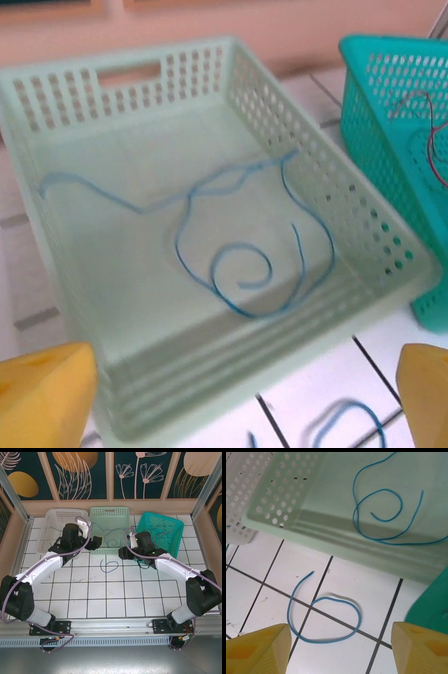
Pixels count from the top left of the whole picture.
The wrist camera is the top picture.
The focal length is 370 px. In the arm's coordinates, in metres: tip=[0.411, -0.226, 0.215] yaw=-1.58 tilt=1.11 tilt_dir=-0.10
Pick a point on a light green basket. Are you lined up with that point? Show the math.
Light green basket: pixel (76, 112)
Where the gripper would land if it went straight down: (203, 431)
Error right in the picture ~ -0.148 m
Error up in the picture ~ 0.292 m
Picture right, in the arm's axes = (cos(yaw), sin(yaw)) = (cos(-1.58), sin(-1.58)) = (-0.009, -1.000)
Picture up, in the arm's axes = (-sin(yaw), cos(yaw)) = (1.000, -0.009)
Move = error right * picture right + error up * picture up = -0.148 * (-0.009, -1.000) + 0.292 * (1.000, -0.009) = (0.293, 0.145) m
Goal = tip + move = (0.411, -0.226) + (0.293, 0.145) = (0.704, -0.081) m
Distance to move = sqrt(0.293**2 + 0.145**2) = 0.327 m
Lined up (within 0.02 m)? 0.327 >= 0.02, so no
